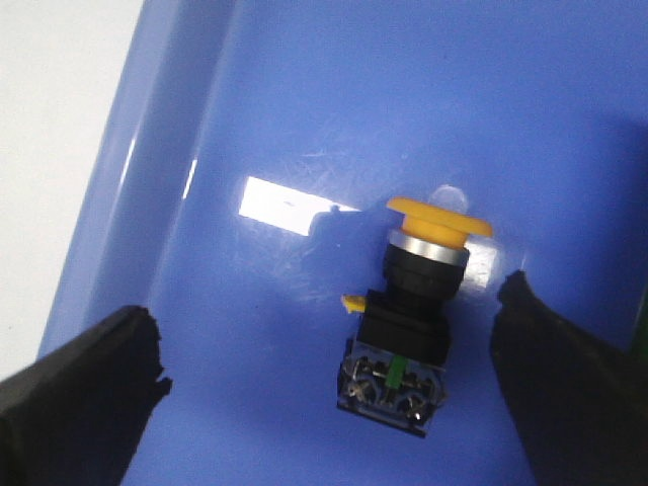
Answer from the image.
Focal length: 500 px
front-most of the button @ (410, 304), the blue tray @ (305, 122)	the button
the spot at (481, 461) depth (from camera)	195 millimetres
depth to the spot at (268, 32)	199 millimetres
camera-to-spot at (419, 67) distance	197 millimetres
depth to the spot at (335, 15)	198 millimetres
